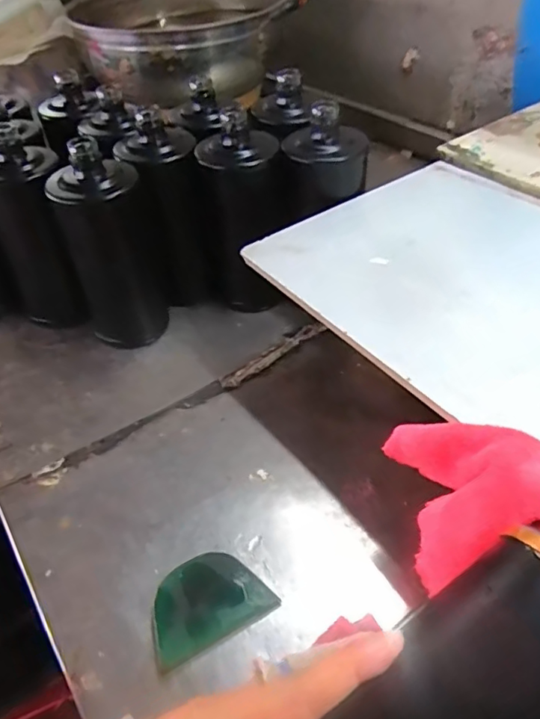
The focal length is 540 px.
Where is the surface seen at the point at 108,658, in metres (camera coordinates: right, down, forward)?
(-0.100, 0.185, 0.336)

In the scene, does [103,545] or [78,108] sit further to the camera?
[78,108]

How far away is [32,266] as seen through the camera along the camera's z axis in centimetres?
62.3

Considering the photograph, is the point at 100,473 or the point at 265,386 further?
the point at 265,386

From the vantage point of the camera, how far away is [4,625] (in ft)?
2.085

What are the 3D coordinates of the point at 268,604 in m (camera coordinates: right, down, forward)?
(-0.001, 0.159, 0.353)

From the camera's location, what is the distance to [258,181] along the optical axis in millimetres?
494

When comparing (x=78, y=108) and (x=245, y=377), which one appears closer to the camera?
(x=245, y=377)

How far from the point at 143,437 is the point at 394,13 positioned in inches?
26.71

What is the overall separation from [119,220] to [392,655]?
0.401 meters

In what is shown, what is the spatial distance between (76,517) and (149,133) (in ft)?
1.122

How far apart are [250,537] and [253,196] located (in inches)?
11.90

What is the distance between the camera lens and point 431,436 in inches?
12.30

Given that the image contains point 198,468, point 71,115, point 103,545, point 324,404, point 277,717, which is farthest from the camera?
point 71,115

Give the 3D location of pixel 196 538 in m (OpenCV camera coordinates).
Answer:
(-0.053, 0.129, 0.392)

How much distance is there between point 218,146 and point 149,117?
0.068 metres

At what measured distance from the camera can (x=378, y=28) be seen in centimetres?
78.3

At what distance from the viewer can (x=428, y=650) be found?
0.705ft

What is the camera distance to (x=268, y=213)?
20.64 inches

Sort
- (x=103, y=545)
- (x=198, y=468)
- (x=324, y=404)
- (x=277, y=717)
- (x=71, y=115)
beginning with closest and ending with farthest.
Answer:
(x=277, y=717) < (x=103, y=545) < (x=198, y=468) < (x=324, y=404) < (x=71, y=115)

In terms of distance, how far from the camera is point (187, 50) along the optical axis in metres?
0.704

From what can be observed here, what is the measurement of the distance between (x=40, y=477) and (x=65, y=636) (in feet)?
0.441

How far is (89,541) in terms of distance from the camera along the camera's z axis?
39.5 centimetres
